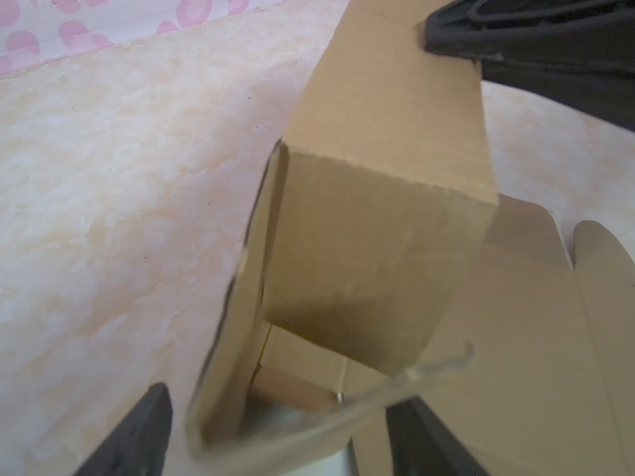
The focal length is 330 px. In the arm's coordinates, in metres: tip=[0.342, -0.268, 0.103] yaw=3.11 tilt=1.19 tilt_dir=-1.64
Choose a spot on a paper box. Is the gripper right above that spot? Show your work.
Paper box: at (370, 233)
Going straight down, the gripper lands at: (258, 458)
Error right in the image ~ 0.019 m
Error up in the image ~ 0.024 m
Image right, in the arm's axes = (cos(yaw), sin(yaw)) = (cos(3.11), sin(3.11)) = (-1.000, 0.032)
Image up, in the arm's axes = (-sin(yaw), cos(yaw)) = (-0.032, -1.000)
Move = error right * image right + error up * image up = 0.019 * (-1.000, 0.032) + 0.024 * (-0.032, -1.000) = (-0.020, -0.023) m
Target = tip + move = (0.342, -0.268) + (-0.020, -0.023) = (0.322, -0.291) m
Distance to move = sqrt((-0.020)**2 + (-0.023)**2) = 0.030 m
Lined up (within 0.02 m)? 0.030 >= 0.02, so no
